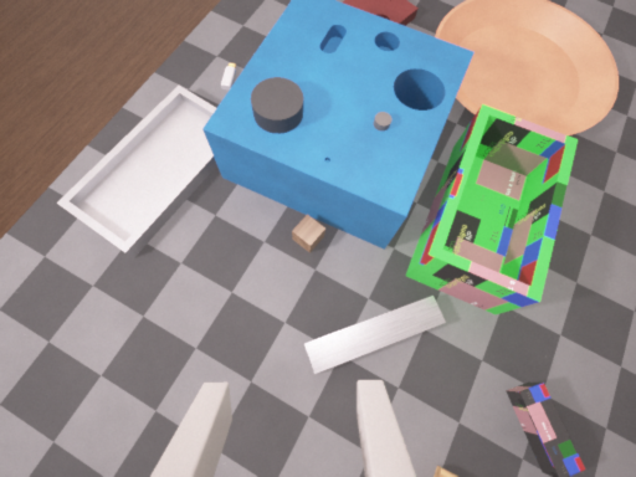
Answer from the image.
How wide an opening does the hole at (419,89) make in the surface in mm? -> 45 millimetres
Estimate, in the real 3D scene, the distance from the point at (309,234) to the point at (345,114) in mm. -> 105 millimetres
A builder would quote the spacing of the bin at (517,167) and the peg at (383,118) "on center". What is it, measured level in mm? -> 116 millimetres
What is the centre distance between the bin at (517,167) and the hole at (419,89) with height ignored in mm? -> 113 millimetres
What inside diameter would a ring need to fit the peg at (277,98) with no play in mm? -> 41 millimetres
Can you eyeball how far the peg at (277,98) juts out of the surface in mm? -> 17 millimetres
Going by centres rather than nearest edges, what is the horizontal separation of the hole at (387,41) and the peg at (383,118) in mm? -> 90 millimetres
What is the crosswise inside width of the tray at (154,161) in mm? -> 68 millimetres
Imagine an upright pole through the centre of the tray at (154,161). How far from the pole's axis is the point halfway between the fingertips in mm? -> 241 millimetres
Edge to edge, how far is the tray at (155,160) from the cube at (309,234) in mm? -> 108 millimetres
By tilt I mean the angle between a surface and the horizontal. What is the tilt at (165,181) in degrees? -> 0°
